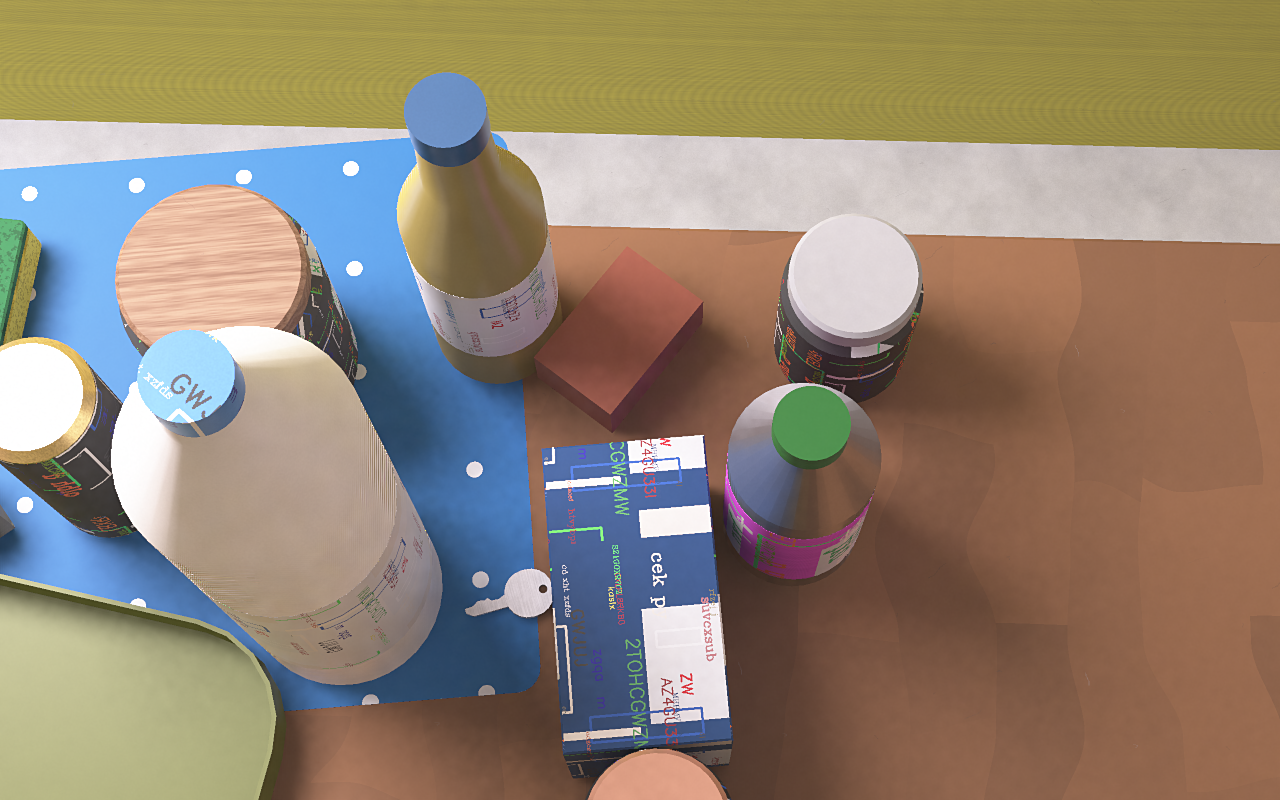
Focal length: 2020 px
What's the distance to the bottle at <799, 482> from the camera position? Measure in centimeters. That's 79.4 cm.
Please report the distance between the lens and the key at <519, 596>. Measure in centimeters. I'd say 91.0 cm.
What distance separates point <808, 361> from the camera? Measure in centimeters. Depth: 88.9 cm.
